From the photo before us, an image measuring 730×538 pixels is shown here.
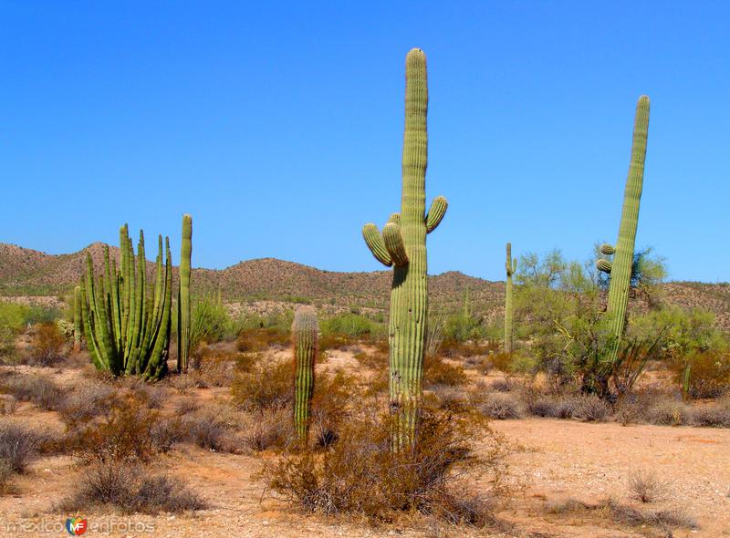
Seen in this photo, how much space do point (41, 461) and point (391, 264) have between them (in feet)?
17.6

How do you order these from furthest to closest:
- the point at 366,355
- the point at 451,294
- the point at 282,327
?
the point at 451,294
the point at 282,327
the point at 366,355

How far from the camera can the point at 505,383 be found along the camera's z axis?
18781 millimetres

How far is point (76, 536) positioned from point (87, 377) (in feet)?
37.4

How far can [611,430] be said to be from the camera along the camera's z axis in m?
13.3

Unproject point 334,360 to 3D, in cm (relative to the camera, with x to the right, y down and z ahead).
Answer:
(-110, 329, 2542)

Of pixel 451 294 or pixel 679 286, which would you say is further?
pixel 451 294

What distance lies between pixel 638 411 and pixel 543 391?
262cm

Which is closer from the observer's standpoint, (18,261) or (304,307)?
(304,307)

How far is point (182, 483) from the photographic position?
27.1ft

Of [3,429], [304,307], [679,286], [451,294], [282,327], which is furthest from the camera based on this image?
[451,294]

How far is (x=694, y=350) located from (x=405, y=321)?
540 inches

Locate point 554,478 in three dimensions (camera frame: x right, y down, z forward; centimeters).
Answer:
(258, 285, 966)

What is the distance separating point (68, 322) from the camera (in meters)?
26.2

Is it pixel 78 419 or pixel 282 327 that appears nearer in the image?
pixel 78 419

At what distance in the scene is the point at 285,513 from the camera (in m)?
7.36

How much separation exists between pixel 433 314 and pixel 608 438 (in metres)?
23.4

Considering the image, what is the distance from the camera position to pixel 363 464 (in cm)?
735

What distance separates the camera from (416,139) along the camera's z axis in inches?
355

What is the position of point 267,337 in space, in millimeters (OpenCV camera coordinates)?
(-4154, 2945, 30297)

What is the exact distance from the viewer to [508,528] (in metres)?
7.15

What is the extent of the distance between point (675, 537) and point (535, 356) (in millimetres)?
10469

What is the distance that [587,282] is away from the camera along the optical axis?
1833 centimetres
